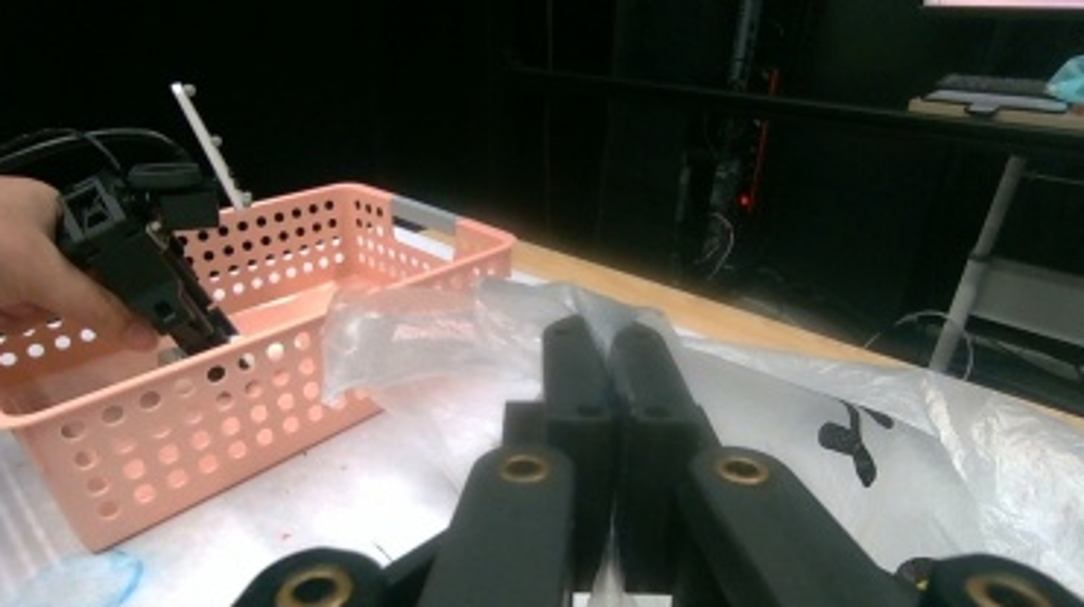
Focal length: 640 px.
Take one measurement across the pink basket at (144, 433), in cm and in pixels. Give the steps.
Real size ~ 27.6 cm
Edge pixels: (21, 442), (503, 233)
Size in the image = sqrt((503 - 21)**2 + (442 - 233)**2) = 525 px
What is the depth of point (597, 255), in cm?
155.5
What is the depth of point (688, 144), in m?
1.953
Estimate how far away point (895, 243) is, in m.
1.629
